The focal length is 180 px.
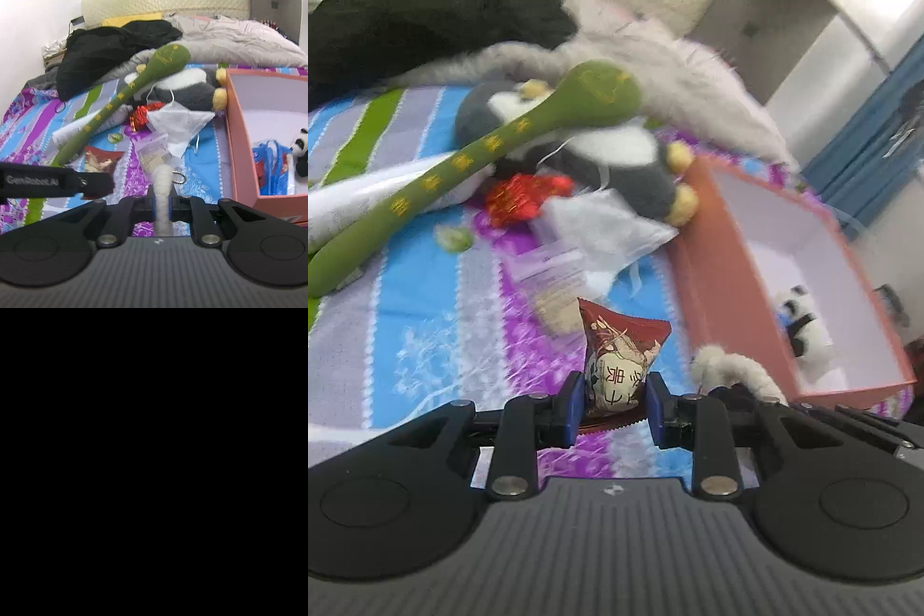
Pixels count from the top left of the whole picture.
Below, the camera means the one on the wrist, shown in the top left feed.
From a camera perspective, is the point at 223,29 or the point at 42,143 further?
the point at 223,29

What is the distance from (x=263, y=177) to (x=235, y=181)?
0.155 ft

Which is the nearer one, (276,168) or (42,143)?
(276,168)

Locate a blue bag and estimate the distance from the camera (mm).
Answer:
[273, 163], 235 mm

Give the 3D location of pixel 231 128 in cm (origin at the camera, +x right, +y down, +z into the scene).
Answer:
(15.4, -4.9, 32.3)

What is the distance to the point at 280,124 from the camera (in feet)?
1.20

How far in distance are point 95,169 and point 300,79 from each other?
508 mm

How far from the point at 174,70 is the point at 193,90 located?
0.08 m

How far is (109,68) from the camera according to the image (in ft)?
1.99

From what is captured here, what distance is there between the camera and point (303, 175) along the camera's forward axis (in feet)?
0.79

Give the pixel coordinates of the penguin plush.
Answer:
(192, 92)

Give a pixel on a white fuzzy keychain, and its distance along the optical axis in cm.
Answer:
(163, 189), 12.8 cm

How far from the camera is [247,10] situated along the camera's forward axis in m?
1.20

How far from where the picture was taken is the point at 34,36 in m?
1.20

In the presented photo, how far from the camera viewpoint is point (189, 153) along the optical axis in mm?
365

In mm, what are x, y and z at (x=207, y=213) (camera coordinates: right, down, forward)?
(25, 28, 77)

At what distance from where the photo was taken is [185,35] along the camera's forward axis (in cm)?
76.9

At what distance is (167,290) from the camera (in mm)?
36

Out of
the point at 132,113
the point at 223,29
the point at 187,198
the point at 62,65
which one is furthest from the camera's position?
the point at 223,29

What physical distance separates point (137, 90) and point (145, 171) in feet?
0.66
